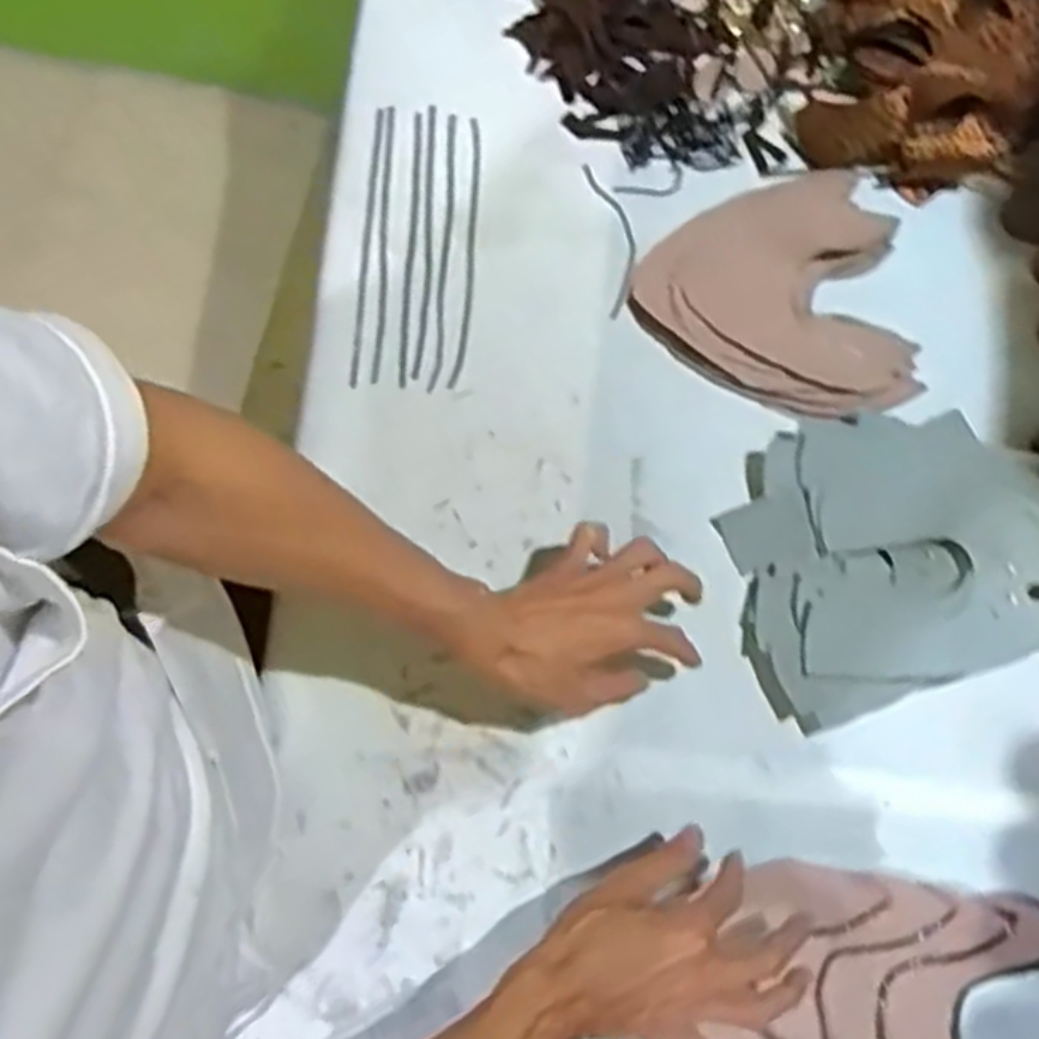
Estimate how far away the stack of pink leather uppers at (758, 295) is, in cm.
78.9
